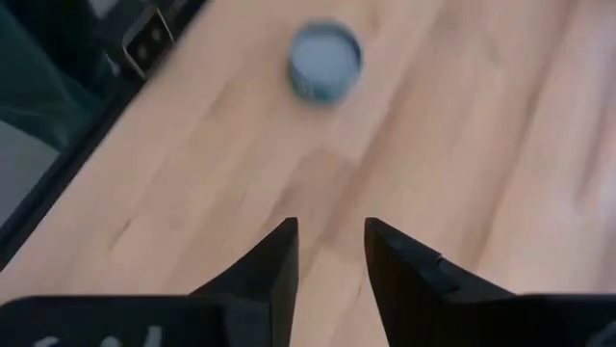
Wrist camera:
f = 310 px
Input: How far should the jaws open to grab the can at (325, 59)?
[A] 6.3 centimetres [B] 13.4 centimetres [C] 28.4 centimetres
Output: A
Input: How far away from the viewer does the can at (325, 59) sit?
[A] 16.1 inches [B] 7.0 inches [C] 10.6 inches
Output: C
